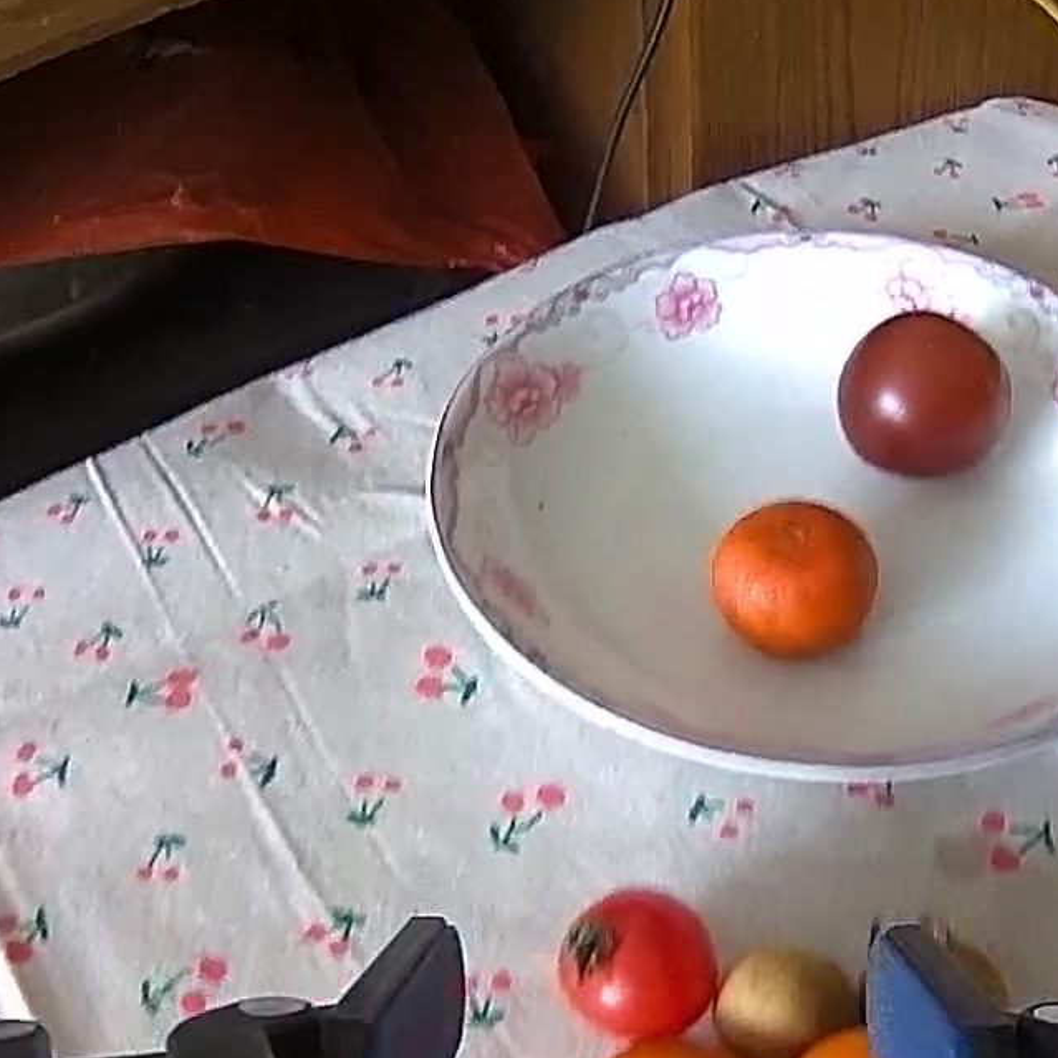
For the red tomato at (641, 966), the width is 26mm.
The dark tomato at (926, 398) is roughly 41mm across.
